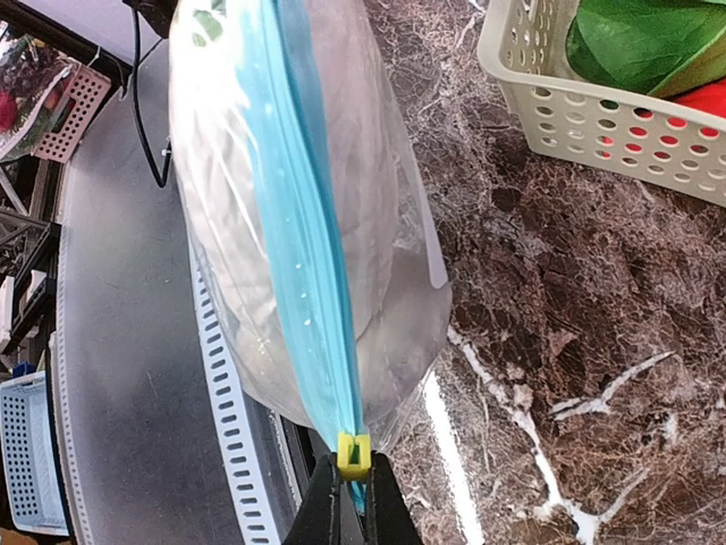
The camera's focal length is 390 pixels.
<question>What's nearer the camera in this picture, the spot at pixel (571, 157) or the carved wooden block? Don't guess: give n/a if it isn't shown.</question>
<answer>n/a</answer>
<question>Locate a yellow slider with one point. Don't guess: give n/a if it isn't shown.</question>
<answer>(353, 452)</answer>
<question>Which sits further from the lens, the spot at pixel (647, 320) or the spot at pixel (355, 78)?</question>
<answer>The spot at pixel (647, 320), by depth.</answer>
